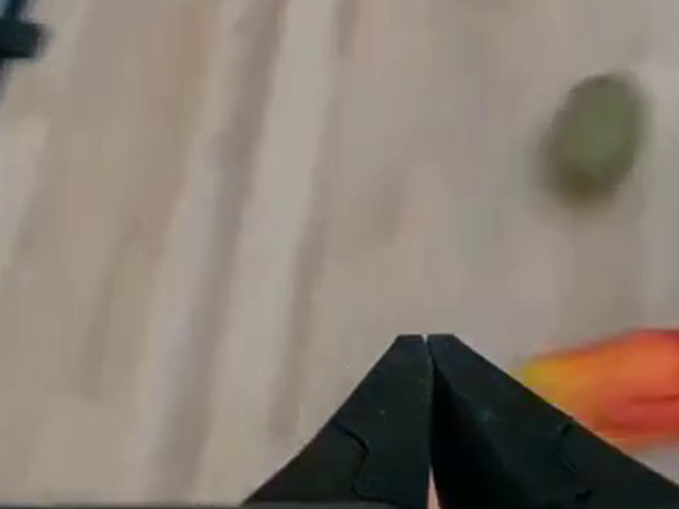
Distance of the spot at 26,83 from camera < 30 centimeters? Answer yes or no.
no
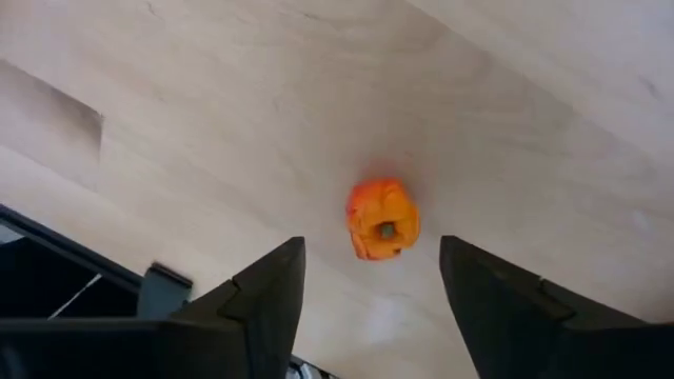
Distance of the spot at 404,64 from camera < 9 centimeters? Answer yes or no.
no
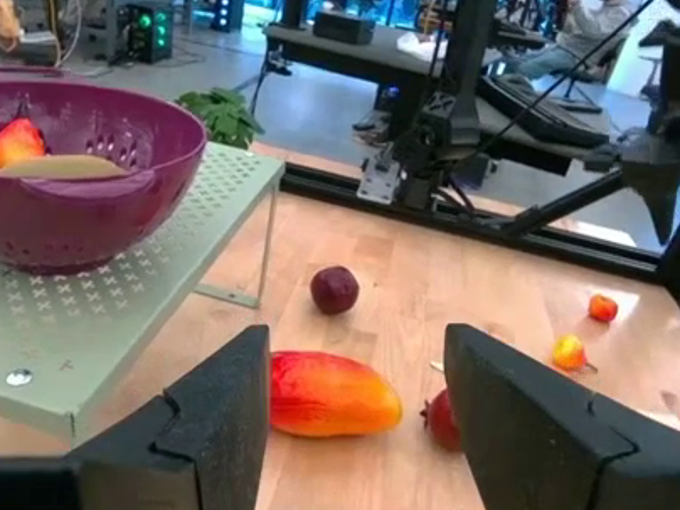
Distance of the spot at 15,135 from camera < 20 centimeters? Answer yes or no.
no
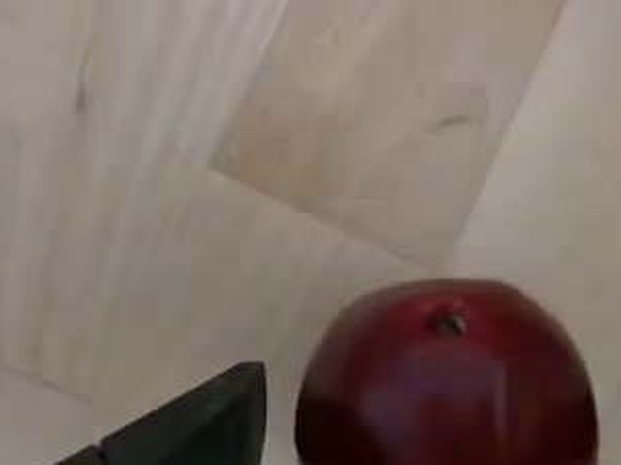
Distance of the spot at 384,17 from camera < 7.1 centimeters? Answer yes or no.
no
